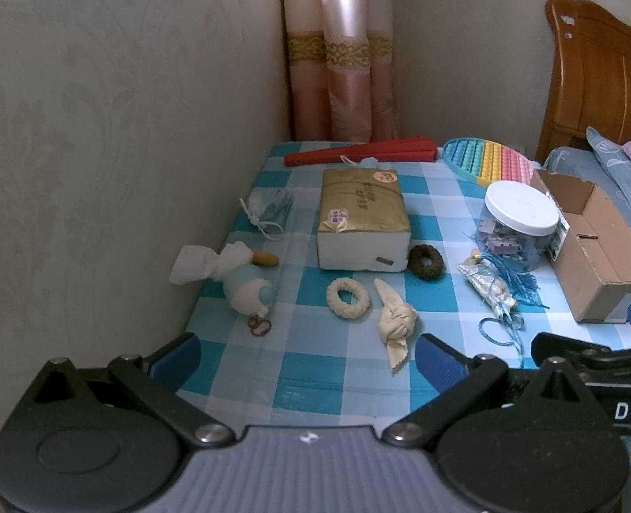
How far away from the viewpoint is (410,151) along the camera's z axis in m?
0.534

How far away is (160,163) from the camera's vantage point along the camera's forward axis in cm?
24.8

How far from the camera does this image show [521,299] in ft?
0.994

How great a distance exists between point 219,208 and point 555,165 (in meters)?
1.134

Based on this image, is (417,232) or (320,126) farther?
(320,126)

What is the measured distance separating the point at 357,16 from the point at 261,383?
0.606 meters

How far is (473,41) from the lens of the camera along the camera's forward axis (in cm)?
90.3

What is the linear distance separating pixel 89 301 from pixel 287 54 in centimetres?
67.9

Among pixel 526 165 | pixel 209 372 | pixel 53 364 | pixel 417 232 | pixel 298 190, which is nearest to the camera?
pixel 53 364

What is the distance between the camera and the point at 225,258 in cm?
31.8

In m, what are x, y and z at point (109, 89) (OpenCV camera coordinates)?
(-0.137, -0.112, 0.168)

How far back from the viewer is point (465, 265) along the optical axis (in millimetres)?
314

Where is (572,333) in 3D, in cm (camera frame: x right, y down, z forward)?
(27.1, 8.0, 26.2)

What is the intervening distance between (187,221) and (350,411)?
9.05 inches

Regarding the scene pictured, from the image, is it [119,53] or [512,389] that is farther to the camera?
[119,53]

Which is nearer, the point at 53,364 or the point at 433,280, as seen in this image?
the point at 53,364

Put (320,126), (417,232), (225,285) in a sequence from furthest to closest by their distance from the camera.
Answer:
(320,126) > (417,232) > (225,285)

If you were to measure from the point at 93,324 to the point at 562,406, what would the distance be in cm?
23.8

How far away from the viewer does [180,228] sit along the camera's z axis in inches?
11.58

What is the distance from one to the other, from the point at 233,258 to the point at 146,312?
0.341ft

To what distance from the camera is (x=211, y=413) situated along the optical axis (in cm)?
23.4

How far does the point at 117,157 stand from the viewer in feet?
0.627

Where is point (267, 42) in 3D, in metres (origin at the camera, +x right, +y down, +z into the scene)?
(-0.085, -0.387, 0.499)
